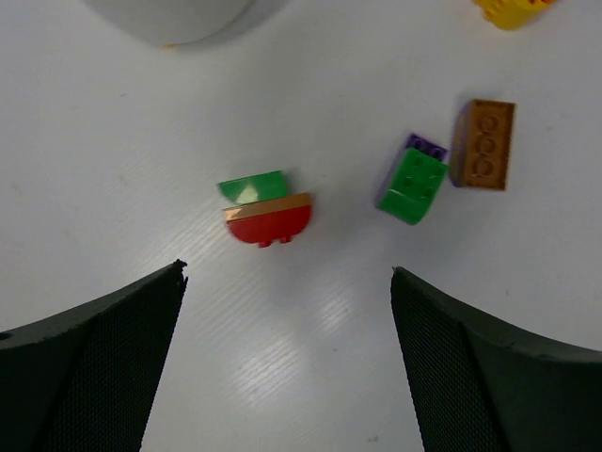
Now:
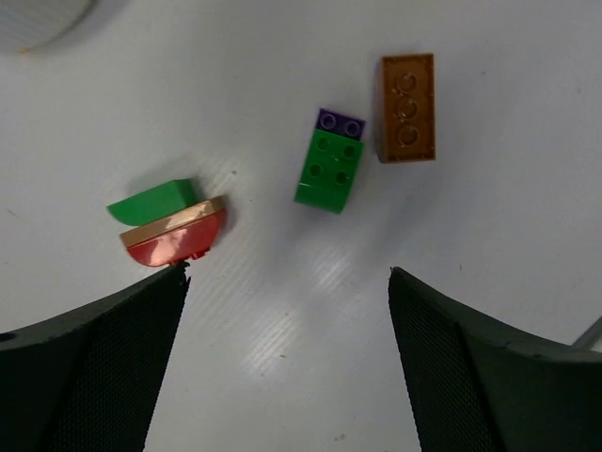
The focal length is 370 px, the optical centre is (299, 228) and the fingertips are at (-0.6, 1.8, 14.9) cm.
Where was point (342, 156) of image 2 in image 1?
[431, 174]
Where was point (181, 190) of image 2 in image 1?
[281, 181]
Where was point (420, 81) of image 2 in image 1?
[501, 124]
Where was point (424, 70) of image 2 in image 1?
[504, 116]
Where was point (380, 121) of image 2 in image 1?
[460, 151]
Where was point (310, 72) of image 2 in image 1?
[405, 103]
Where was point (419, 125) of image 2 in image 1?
[495, 160]
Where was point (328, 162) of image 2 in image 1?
[419, 177]
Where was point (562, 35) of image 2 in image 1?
out of view
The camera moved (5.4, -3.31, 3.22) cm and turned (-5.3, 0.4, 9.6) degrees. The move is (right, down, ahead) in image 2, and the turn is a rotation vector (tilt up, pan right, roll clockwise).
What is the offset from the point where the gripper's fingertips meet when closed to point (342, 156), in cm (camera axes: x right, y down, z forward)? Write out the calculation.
Match in image 1: (431, 174)
Lens distortion: small
Corrected for the turn = (431, 174) rotated by (5.3, -0.4, -9.6) degrees = (417, 117)
Shift in x = 417 - 342 = 75 px
Pixels from centre = 417 - 299 = 118 px
Depth = (focal length * move right - pixels from centre * move ahead) / shift = (370 * 5.4 - 118 * 3.22) / 75 = (1998 - 379.96) / 75 = 1618.04 / 75 = 21.6 cm
Right of the camera = (x - centre x) * depth / focal length = (342 - 299) * 21.6 / 370 = 2.5 cm
Down from the camera = (y - centre y) * depth / focal length = (156 - 228) * 21.6 / 370 = -4.2 cm
Offset = (right, down, depth) - fingertips = (2.5, -4.2, 21.6) - (-0.6, 1.8, 14.9) = (3.1, -6.0, 6.7) cm
Would the fingertips close on that exact spot? no
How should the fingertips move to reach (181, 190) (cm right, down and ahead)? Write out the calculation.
Match in image 1: (281, 181)
Lens distortion: small
Corrected for the turn = (281, 181) rotated by (5.3, -0.4, -9.6) degrees = (268, 150)
Shift in x = 268 - 181 = 87 px
Pixels from centre = 268 - 299 = -31 px
Depth = (focal length * move right - pixels from centre * move ahead) / shift = (370 * 5.4 - (-31) * 3.22) / 87 = (1998 - (-99.82)) / 87 = 2097.82 / 87 = 24.1 cm
Right of the camera = (x - centre x) * depth / focal length = (181 - 299) * 24.1 / 370 = -7.7 cm
Down from the camera = (y - centre y) * depth / focal length = (190 - 228) * 24.1 / 370 = -2.5 cm
Offset = (right, down, depth) - fingertips = (-7.7, -2.5, 24.1) - (-0.6, 1.8, 14.9) = (-7.1, -4.3, 9.2) cm
Would the fingertips close on that exact spot? no
